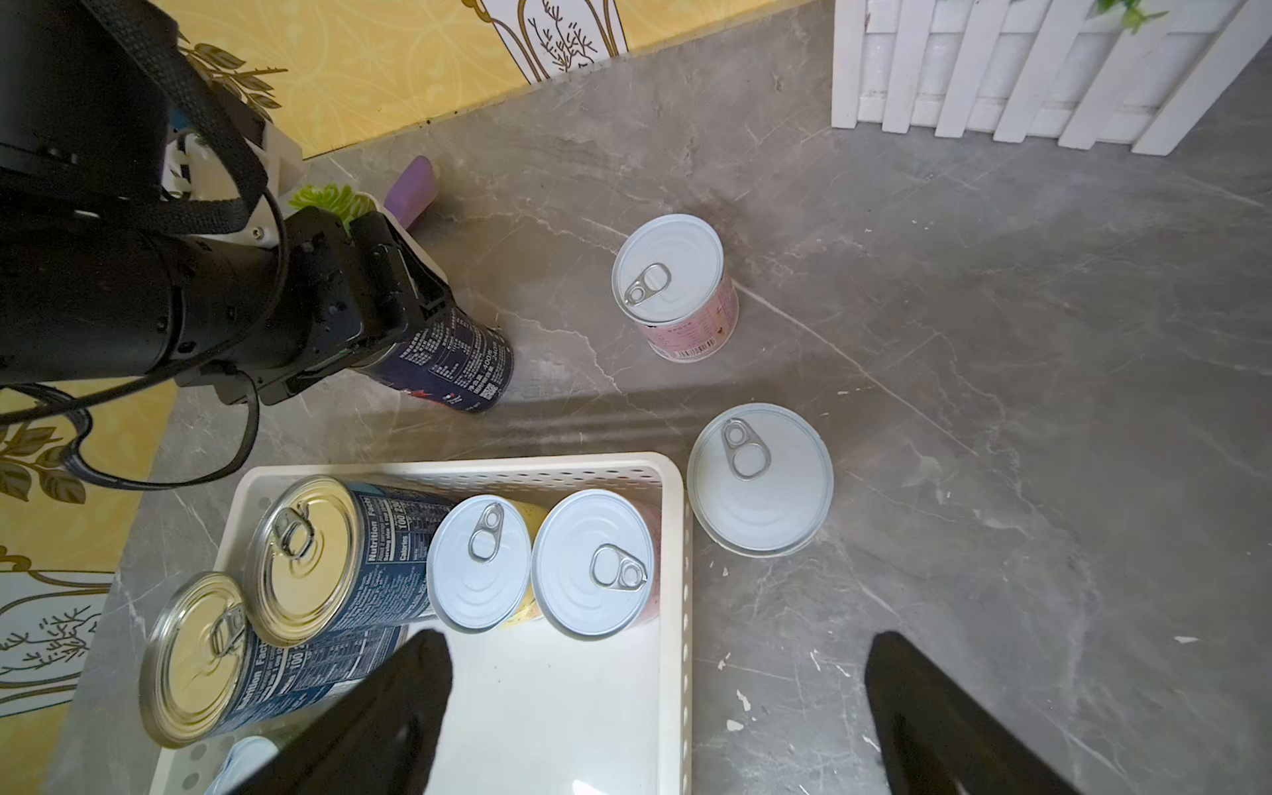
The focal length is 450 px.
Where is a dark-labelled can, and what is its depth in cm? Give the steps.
Position in the image: (456, 361)
Endpoints: (424, 398), (458, 308)
Apparent span = √((458 - 424)² + (398 - 308)²) = 96 px
True span ≈ 7.0 cm
Distance from the camera = focal length × true span / apparent span = 450 × 7.0 / 96 = 32.8 cm
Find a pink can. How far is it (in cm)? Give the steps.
Position in the image: (672, 286)
Endpoints: (619, 305), (727, 275)
Apparent span = √((727 - 619)² + (305 - 275)²) = 112 px
True span ≈ 7.2 cm
Distance from the camera = focal length × true span / apparent span = 450 × 7.2 / 112 = 28.9 cm
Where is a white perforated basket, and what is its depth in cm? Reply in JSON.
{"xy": [678, 619], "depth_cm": 20.9}
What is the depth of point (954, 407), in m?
0.273
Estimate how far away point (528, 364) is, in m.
0.382
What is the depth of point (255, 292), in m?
0.199
